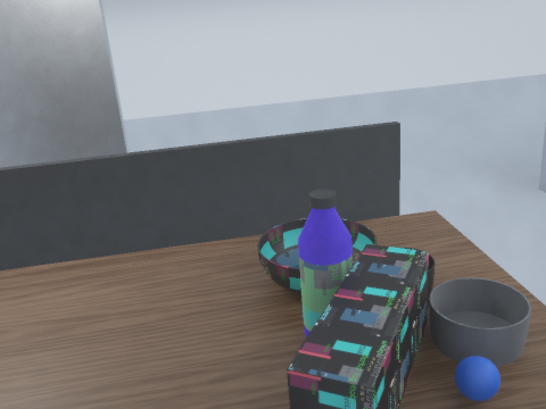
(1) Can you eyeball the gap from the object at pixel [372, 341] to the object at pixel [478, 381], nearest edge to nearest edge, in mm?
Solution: 47
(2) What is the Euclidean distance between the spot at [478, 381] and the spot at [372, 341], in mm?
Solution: 125
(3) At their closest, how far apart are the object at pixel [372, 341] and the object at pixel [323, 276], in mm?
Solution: 4
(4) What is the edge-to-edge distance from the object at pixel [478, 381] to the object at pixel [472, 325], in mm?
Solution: 22
